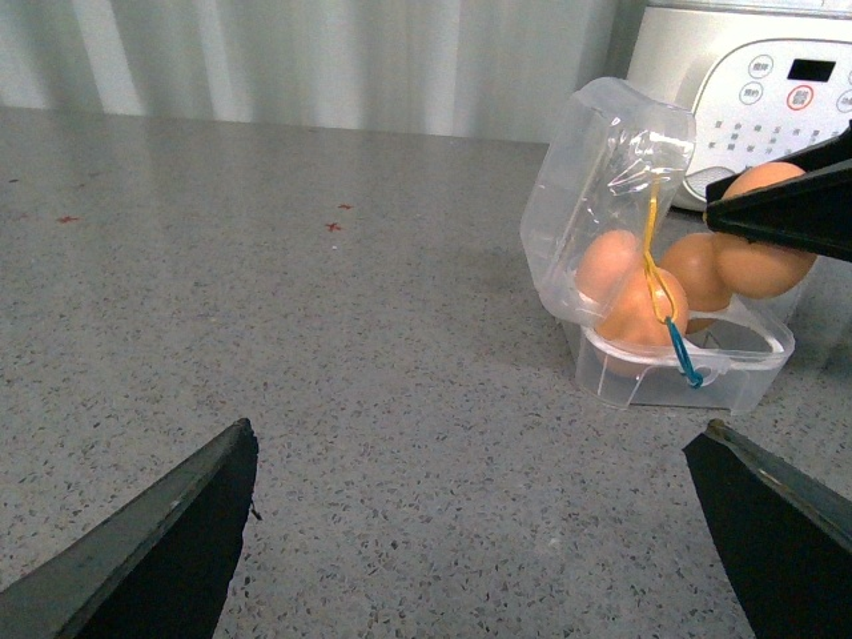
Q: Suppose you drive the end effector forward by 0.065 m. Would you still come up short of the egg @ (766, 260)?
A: Yes
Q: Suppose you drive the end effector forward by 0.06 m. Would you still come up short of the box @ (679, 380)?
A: Yes
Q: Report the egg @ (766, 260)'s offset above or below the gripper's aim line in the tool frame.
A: 0.020 m down
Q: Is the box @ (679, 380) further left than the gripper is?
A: No
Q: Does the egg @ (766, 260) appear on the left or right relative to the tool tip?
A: Right
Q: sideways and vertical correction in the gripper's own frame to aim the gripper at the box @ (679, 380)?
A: 0.113 m right, 0.078 m down
